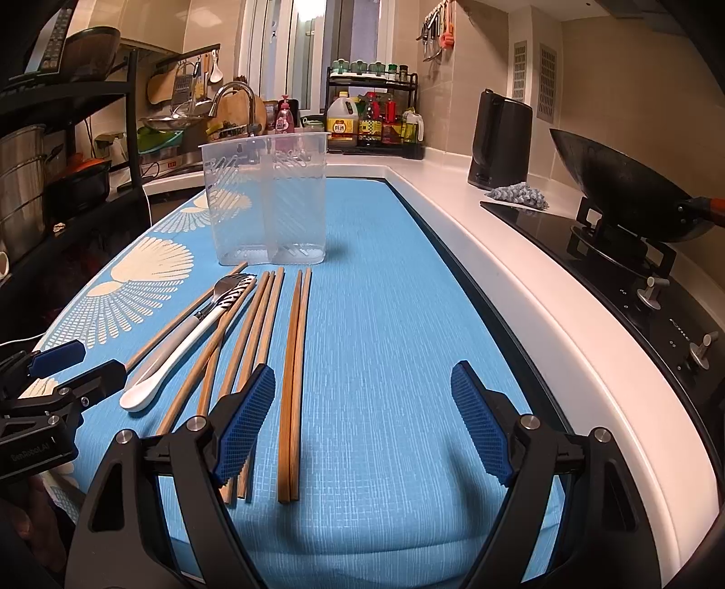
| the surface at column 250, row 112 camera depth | 0.926 m |
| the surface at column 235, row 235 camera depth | 0.306 m |
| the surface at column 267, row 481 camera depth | 0.122 m |
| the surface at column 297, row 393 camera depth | 0.172 m |
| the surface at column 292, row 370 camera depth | 0.188 m |
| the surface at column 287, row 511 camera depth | 0.109 m |
